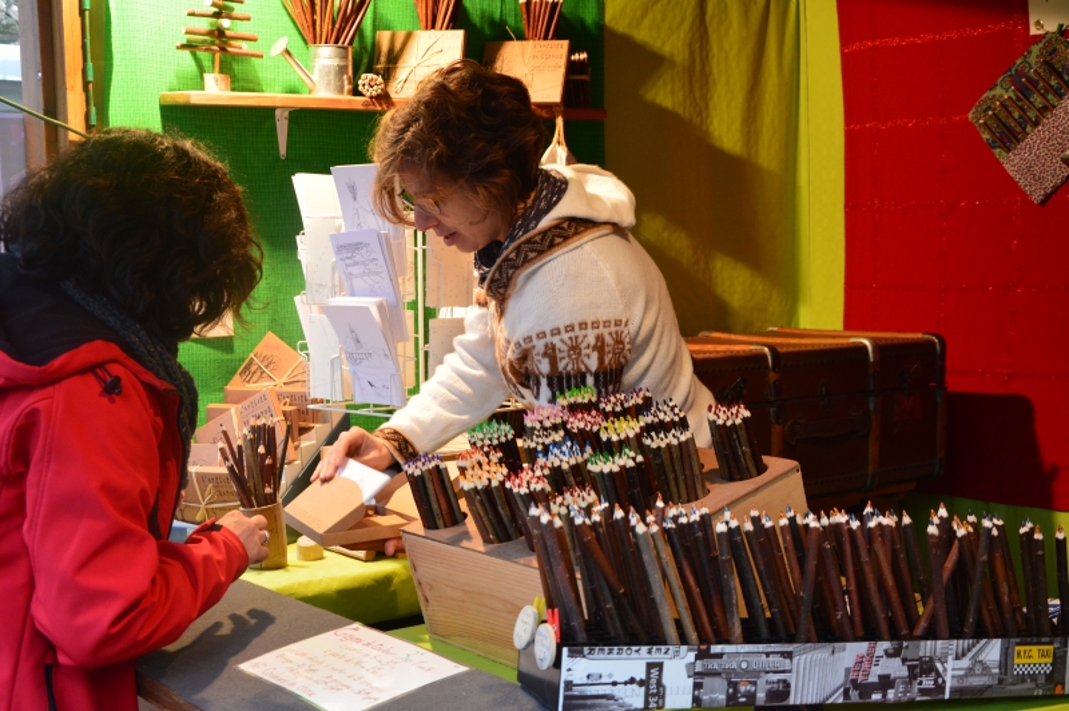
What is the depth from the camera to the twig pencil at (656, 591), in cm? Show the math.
Edge pixels: (639, 521), (674, 644)
Physical span across the line of sight ≈ 14.4 cm
Span in pixels = √((674 - 639)² + (644 - 521)²) = 128 px
Focal length ≈ 1020 px
Depth = focal length · physical span / span in pixels = 1020 · 14.4 / 128 = 114.8 cm
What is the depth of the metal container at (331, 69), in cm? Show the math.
Edge pixels: (330, 44), (330, 95)
Physical span across the line of sight ≈ 16.1 cm
Span in pixels = 95 - 44 = 51 px
Depth = focal length · physical span / span in pixels = 1020 · 16.1 / 51 = 322.0 cm
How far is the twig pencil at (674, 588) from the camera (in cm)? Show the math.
Edge pixels: (653, 520), (695, 644)
Physical span across the line of sight ≈ 14.8 cm
Span in pixels = √((695 - 653)² + (644 - 520)²) = 131 px
Depth = focal length · physical span / span in pixels = 1020 · 14.8 / 131 = 115.2 cm
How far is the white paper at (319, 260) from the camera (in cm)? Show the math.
Edge pixels: (322, 217), (318, 303)
Physical span across the line of sight ≈ 22.8 cm
Span in pixels = √((322 - 318)² + (303 - 217)²) = 86 px
Depth = focal length · physical span / span in pixels = 1020 · 22.8 / 86 = 270.4 cm
